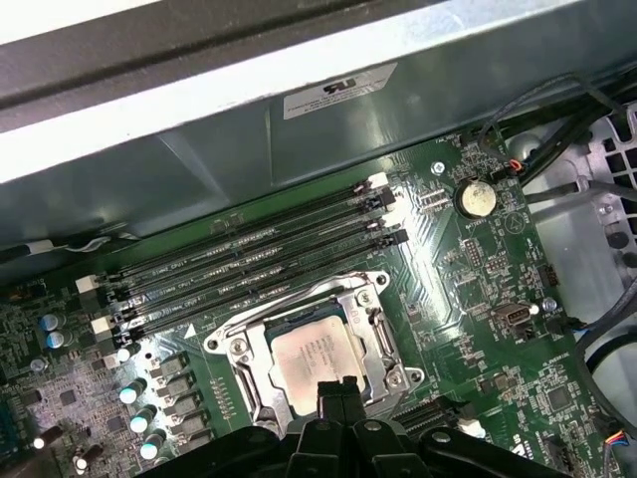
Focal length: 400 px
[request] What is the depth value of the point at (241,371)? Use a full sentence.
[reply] The camera depth at the point at (241,371) is 7.9 inches.
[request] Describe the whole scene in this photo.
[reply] The photo looks into an open metal computer case with a green motherboard inside. A processor sits in a metal frame near the middle, with long dark memory slots above it, a round coin battery at the upper right and cables along the right side. A black gripper reaches in from the bottom edge.
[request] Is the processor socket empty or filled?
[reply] The socket is filled, with a processor sitting in it.
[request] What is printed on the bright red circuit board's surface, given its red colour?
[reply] The board is green, not red.
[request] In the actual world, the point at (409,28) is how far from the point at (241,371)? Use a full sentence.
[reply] The distance of the point at (409,28) from the point at (241,371) is about 7.0 inches.
